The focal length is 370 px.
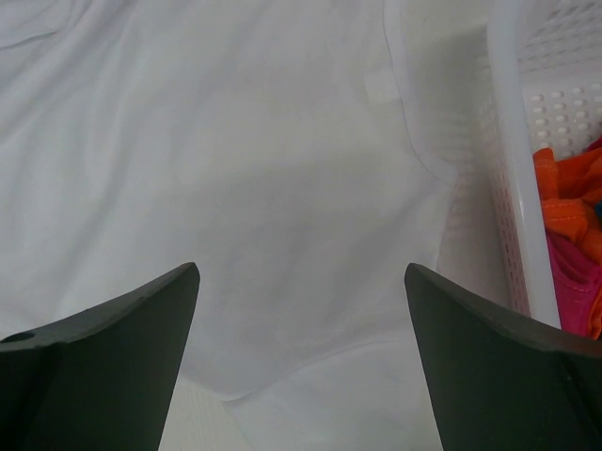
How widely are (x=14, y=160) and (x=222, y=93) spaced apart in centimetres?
18.8

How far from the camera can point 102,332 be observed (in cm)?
7.9

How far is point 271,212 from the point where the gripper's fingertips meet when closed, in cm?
15.6

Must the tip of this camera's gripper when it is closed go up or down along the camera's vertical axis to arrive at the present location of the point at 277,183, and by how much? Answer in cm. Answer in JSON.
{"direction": "up", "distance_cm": 5.6}

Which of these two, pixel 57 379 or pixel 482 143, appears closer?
pixel 57 379

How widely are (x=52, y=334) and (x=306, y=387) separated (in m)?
0.257

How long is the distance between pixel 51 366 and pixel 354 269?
0.251 m

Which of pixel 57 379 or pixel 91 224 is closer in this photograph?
pixel 57 379

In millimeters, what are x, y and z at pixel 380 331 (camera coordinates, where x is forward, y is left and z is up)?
(299, -64, -82)

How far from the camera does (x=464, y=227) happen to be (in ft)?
0.966

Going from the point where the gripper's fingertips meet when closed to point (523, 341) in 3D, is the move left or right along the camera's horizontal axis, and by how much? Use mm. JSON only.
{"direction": "right", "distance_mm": 46}

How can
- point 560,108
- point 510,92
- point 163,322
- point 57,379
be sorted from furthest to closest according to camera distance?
point 560,108
point 510,92
point 163,322
point 57,379

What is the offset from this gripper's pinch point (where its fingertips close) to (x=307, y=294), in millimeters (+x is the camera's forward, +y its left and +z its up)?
(151, -5, -35)

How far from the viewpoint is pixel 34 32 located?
1.012 feet

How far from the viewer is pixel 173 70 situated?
30.3 centimetres

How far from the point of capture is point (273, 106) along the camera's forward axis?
299mm

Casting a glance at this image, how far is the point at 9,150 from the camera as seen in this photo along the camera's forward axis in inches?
12.23

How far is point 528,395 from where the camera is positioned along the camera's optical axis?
6.9 centimetres

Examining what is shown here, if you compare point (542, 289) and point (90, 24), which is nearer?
point (542, 289)

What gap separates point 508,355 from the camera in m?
0.076

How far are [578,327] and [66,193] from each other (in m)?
0.376

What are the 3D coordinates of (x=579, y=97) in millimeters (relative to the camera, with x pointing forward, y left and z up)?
(286, -218, 105)

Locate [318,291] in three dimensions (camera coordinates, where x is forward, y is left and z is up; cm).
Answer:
(30.0, -1.3, -5.0)

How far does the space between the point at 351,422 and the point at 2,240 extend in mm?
334

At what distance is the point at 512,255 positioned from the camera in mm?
261

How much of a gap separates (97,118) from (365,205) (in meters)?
0.236

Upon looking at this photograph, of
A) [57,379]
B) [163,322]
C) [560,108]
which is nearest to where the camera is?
[57,379]
